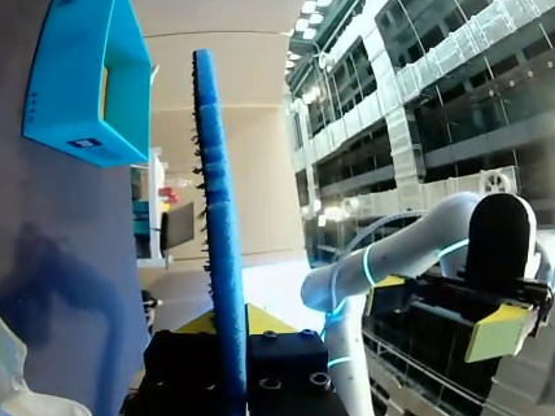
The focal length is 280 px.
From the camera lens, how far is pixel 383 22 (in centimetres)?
452.9

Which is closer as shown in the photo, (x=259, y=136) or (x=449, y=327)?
(x=259, y=136)

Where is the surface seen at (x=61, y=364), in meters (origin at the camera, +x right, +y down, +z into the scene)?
(-0.353, 0.278, 0.300)

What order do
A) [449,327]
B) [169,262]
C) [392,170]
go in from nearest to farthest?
1. [169,262]
2. [449,327]
3. [392,170]

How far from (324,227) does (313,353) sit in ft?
25.241

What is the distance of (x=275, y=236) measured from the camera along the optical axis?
8.081 ft

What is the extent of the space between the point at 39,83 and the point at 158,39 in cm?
222.8

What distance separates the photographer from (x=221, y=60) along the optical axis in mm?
2275

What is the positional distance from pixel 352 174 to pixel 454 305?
6985 millimetres

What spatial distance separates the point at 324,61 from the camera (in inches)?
255.12

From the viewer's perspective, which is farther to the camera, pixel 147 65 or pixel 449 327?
pixel 449 327

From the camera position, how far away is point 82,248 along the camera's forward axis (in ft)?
1.553

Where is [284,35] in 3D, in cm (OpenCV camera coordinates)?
(11.7, -161.0, 221.5)

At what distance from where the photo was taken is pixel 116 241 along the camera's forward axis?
705mm

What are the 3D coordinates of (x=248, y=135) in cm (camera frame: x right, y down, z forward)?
(-27.9, -71.7, 263.6)

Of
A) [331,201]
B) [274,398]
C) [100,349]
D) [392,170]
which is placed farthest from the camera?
[331,201]

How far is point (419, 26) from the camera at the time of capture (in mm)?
3885

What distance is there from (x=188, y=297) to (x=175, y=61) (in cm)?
211.9

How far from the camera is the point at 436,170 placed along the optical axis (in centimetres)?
462.0

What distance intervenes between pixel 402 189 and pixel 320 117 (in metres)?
3.437

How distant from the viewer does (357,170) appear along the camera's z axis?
6686 millimetres

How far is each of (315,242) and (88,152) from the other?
753.2cm

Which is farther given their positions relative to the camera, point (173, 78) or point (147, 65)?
point (173, 78)
